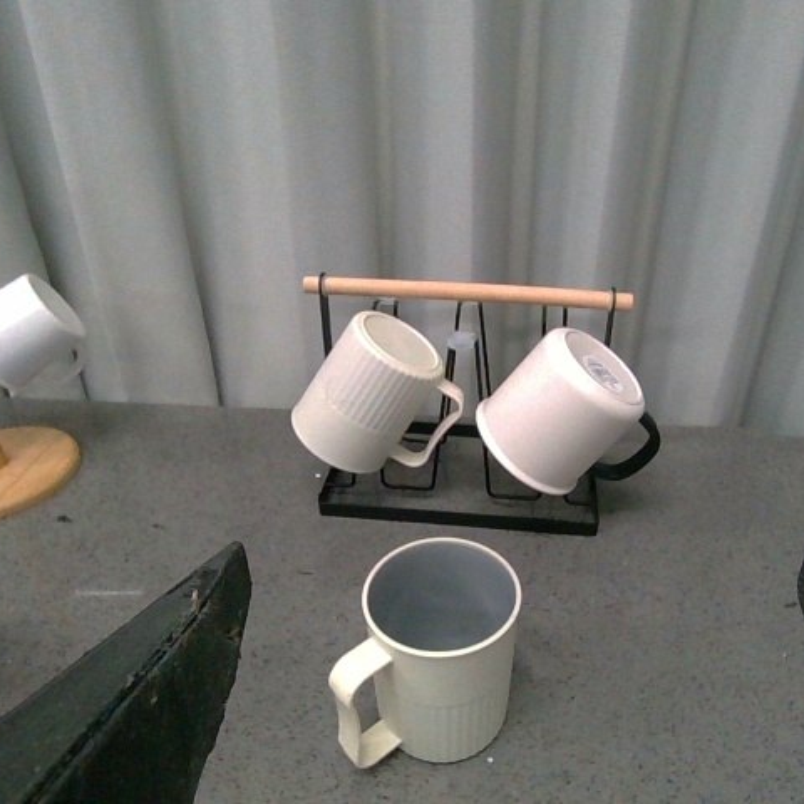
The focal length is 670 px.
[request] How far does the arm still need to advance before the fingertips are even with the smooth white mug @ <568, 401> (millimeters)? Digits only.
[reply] 305
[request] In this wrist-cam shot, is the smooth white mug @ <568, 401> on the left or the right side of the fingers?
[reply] right
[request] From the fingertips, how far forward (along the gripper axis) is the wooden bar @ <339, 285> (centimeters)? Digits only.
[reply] 41.6
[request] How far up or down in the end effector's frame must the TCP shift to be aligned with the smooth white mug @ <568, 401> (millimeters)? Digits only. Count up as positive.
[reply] -144
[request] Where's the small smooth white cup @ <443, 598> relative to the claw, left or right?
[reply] left
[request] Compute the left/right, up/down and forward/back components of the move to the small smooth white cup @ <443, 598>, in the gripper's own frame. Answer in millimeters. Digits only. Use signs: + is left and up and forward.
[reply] 17, -229, 214
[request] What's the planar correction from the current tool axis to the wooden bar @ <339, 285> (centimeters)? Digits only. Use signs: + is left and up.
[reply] 10.0, -10.5
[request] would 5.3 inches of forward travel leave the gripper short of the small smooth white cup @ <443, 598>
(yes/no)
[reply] yes
